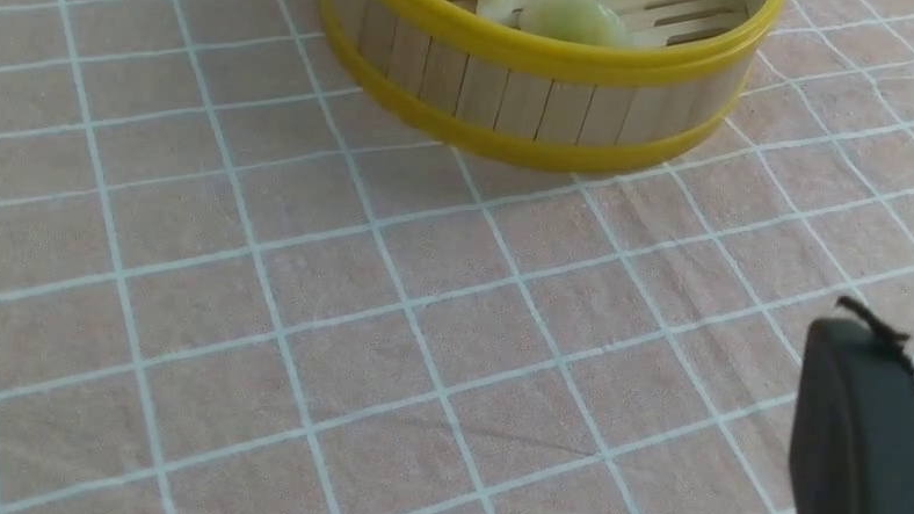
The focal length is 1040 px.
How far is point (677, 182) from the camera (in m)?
0.499
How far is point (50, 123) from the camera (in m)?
0.429
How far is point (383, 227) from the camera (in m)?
0.432
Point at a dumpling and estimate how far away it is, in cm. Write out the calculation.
Position in the image: (567, 16)
Edges: (525, 7), (625, 27)
Size in the image = √((625 - 525)² + (27 - 7)²) = 102 px
True size ≈ 4.7 cm
Depth = focal length × true size / size in the image = 1040 × 4.7 / 102 = 47.9 cm
